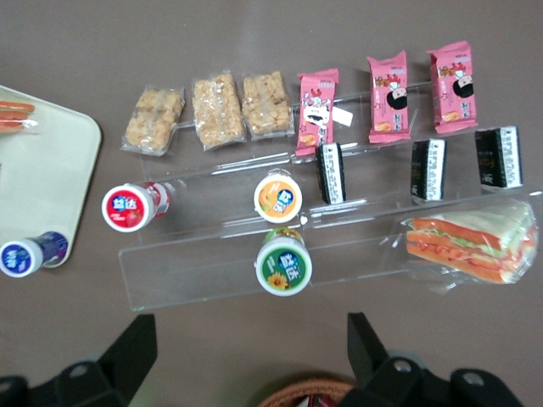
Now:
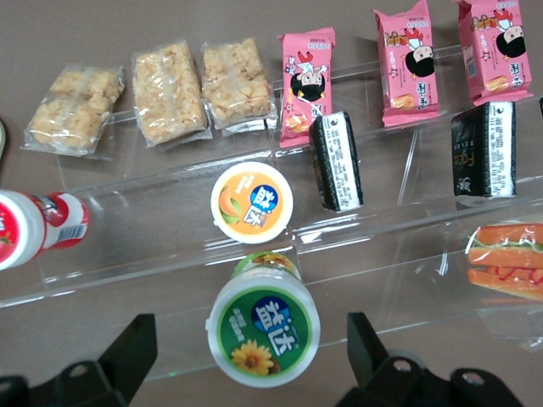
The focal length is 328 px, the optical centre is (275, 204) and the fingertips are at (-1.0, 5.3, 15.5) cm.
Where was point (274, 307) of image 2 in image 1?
[289, 257]
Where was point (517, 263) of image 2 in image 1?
[429, 241]
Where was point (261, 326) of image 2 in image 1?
[282, 265]
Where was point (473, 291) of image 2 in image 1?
[408, 256]
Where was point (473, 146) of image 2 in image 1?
[420, 166]
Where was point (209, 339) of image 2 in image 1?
[256, 271]
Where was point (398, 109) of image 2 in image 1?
[379, 131]
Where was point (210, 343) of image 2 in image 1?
[257, 273]
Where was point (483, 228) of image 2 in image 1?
[415, 220]
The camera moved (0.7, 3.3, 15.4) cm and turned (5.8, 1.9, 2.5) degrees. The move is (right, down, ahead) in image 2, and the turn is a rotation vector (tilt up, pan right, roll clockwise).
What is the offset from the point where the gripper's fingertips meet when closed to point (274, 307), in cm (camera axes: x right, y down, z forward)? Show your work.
Match in image 1: (289, 257)
Lens distortion: small
With the camera's turn undone = (289, 257) rotated by (-5.8, -1.9, -2.5) degrees = (281, 291)
Parallax in y = 291 - 307 = -16 px
Pixels from centre = 291 - 204 = 87 px
Depth = (focal length * move down - pixels from centre * move ahead) / parallax = (328 * 3.3 - 87 * 15.4) / (-16) = (1082.4 - 1339.8) / (-16) = -257.4 / (-16) = 16.1 cm
Right of the camera = (x - centre x) * depth / focal length = (274 - 275) * 16.1 / 328 = 0.0 cm
Down from the camera = (y - centre y) * depth / focal length = (307 - 204) * 16.1 / 328 = 5.1 cm
From the fingertips = (right, down, depth) - fingertips = (0.0, 5.1, 16.1) - (-1.0, 5.3, 15.5) = (1.0, -0.2, 0.6) cm
Between the fingers? maybe
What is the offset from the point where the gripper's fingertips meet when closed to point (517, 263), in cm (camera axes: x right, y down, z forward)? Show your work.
Match in image 1: (429, 241)
Lens distortion: small
With the camera's turn undone = (429, 241) rotated by (-5.8, -1.9, -2.5) degrees = (420, 268)
Parallax in x = 420 - 517 = -97 px
Pixels from centre = 420 - 275 = 145 px
Depth = (focal length * move right - pixels from centre * move ahead) / parallax = (328 * 0.7 - 145 * 15.4) / (-97) = (229.6 - 2233) / (-97) = -2003.4 / (-97) = 20.7 cm
Right of the camera: about 15.5 cm
Down from the camera: about 3.8 cm
From the fingertips = (right, down, depth) - fingertips = (15.5, 3.8, 20.7) - (-1.0, 5.3, 15.5) = (16.5, -1.5, 5.2) cm
Between the fingers? no
